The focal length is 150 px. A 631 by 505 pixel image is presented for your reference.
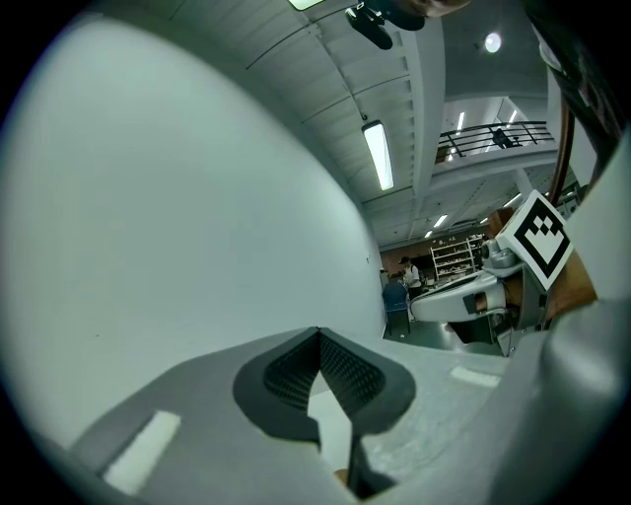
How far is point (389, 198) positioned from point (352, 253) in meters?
1.92

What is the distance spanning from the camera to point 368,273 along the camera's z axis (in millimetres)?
1727

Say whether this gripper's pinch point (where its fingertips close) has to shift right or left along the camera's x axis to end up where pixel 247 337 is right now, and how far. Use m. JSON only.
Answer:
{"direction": "left", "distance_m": 0.192}

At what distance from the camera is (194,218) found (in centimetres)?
29.8

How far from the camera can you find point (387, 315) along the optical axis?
7.009ft

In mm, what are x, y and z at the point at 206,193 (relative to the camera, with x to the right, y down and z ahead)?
(-303, -166, 335)

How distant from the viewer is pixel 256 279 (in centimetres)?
42.2

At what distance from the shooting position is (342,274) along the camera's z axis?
1.02 metres

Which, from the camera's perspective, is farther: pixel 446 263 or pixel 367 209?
pixel 446 263

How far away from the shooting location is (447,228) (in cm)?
394.4

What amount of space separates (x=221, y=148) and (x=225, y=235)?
0.32 metres

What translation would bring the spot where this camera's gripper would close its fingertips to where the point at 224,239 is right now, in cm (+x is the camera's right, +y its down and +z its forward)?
(-25.8, -9.5, 25.0)

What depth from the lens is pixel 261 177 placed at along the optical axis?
21.37 inches

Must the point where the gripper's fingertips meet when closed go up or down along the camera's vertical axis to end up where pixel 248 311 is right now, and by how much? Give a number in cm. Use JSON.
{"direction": "down", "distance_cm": 10.1}

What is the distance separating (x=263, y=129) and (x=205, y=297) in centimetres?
81.5

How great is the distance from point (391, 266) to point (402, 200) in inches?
83.70

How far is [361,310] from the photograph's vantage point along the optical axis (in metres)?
1.21

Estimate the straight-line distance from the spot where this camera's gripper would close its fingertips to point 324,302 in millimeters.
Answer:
651

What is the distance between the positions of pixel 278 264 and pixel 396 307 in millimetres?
2203

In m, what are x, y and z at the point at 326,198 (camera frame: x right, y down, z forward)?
(0.070, -0.440, 1.130)

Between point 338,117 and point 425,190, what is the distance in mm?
1931

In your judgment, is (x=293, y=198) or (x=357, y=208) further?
(x=357, y=208)

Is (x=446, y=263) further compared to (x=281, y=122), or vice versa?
(x=446, y=263)

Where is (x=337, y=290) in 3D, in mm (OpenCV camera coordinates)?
(121, 220, 893)

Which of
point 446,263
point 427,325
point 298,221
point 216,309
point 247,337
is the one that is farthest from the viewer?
point 446,263

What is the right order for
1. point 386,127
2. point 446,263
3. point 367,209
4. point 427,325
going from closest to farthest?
point 386,127, point 427,325, point 367,209, point 446,263

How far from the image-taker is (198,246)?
0.29 metres
